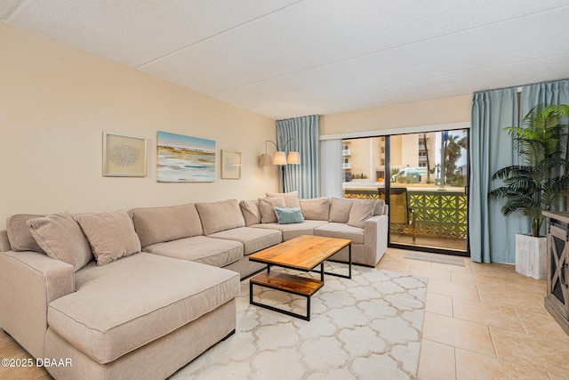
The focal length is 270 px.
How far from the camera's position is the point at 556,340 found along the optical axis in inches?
75.8

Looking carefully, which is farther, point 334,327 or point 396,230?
point 396,230

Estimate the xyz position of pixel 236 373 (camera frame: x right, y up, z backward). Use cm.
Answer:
(-28, -106, -159)

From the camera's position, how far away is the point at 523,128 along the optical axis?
351 cm

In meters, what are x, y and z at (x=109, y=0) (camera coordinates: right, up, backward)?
(-1.19, 1.29, -1.87)

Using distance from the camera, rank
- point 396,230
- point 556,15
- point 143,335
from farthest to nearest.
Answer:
point 396,230 → point 556,15 → point 143,335

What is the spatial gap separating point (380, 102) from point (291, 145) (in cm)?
178

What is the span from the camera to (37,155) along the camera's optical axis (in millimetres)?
2303

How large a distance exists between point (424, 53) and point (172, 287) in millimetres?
2949

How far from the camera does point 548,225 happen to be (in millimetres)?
2477

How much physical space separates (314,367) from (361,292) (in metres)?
1.25

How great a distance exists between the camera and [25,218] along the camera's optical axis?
198 centimetres

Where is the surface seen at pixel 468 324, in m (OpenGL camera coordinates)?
(1.45, -1.06, -2.16)

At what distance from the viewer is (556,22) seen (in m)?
2.12

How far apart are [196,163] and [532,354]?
12.3ft

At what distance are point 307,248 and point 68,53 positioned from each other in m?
2.85

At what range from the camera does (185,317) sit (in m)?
1.54

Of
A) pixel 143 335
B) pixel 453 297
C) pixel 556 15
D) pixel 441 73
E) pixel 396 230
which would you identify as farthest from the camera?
pixel 396 230

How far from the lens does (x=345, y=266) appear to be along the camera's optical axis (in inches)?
140

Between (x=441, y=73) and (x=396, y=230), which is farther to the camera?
(x=396, y=230)

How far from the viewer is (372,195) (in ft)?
15.9

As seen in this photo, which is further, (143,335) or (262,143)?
(262,143)

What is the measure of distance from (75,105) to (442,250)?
16.3 ft
